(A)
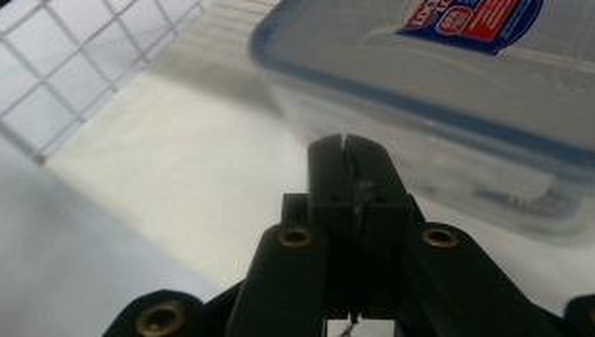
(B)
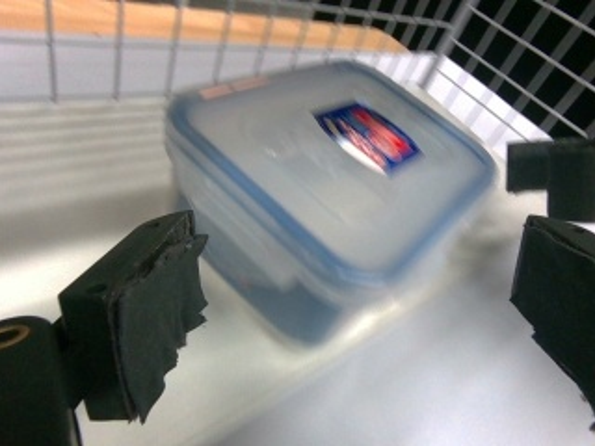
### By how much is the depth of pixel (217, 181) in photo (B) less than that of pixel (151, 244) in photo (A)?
5.4 centimetres

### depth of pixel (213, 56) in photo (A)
23.0 centimetres

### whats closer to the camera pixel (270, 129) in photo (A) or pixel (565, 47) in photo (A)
pixel (565, 47) in photo (A)

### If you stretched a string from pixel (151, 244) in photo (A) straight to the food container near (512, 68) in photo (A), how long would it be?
14.4 centimetres

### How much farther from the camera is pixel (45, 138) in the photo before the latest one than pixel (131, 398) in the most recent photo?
17.9 centimetres

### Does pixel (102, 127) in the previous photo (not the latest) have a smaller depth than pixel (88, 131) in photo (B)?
nope

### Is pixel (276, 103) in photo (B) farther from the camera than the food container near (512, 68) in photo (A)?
yep

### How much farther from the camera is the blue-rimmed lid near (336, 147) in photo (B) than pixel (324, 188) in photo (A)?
5.8 centimetres

